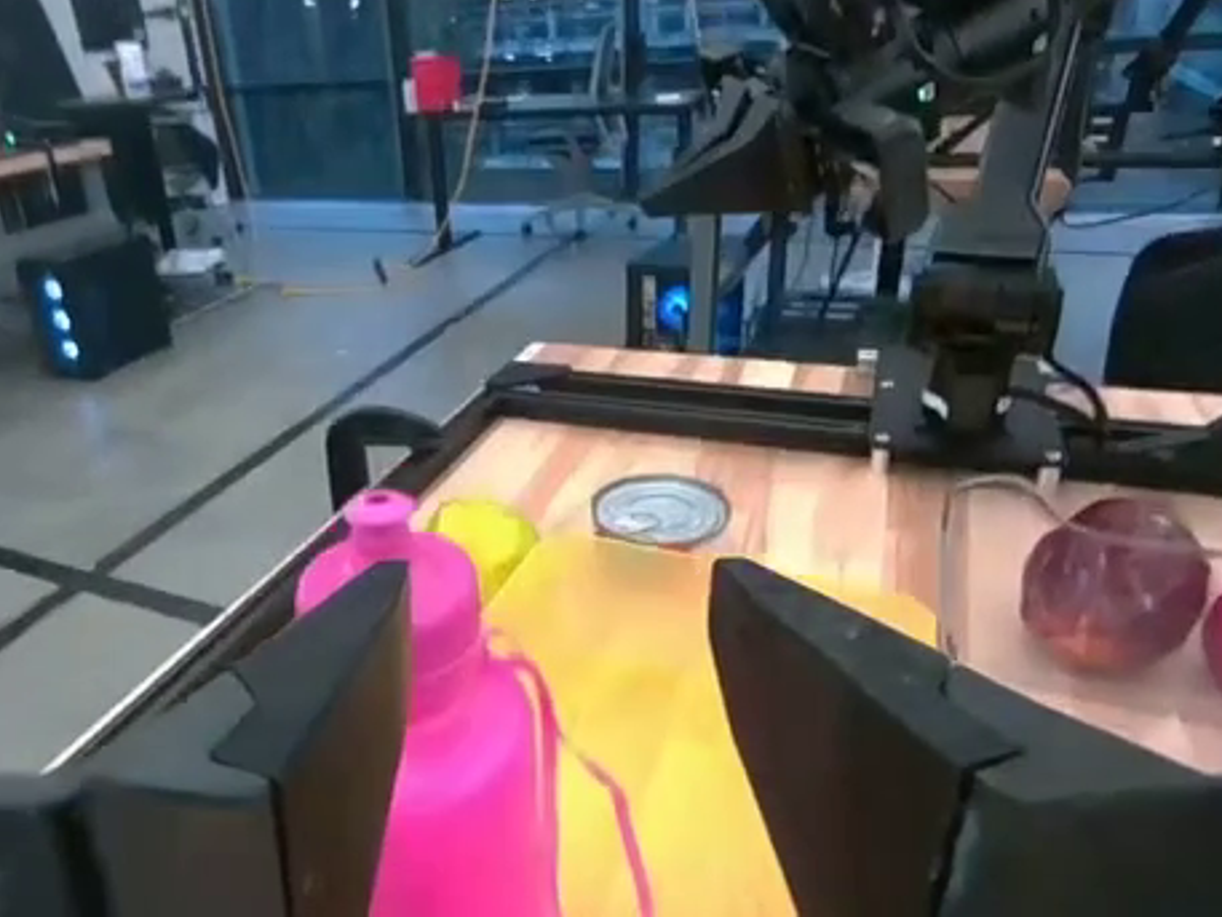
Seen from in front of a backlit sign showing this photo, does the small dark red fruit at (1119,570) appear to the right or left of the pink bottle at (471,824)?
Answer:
Right.
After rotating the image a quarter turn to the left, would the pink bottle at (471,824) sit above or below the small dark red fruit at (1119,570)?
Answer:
Below.
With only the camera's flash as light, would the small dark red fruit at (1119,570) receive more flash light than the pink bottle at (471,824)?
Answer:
No.
